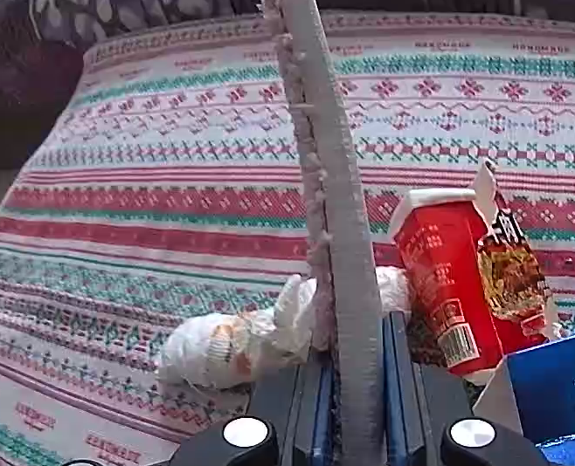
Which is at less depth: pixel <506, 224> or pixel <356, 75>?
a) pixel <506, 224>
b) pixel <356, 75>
a

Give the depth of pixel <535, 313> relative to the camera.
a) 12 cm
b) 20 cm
b

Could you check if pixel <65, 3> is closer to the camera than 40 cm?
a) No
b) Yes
a

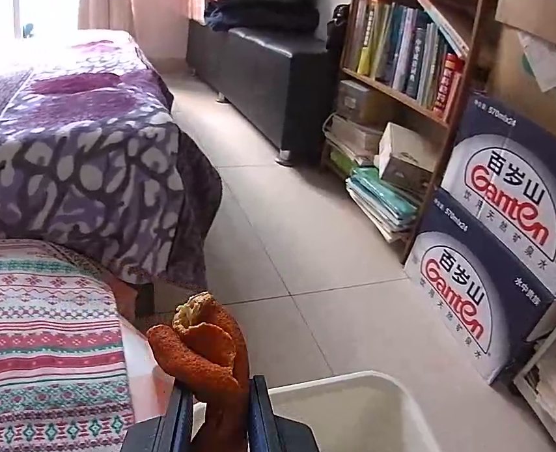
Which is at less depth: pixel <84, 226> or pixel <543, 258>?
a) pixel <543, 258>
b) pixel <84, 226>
b

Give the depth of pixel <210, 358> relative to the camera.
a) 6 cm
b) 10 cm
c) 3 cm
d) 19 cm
b

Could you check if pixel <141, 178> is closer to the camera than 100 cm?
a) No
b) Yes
b

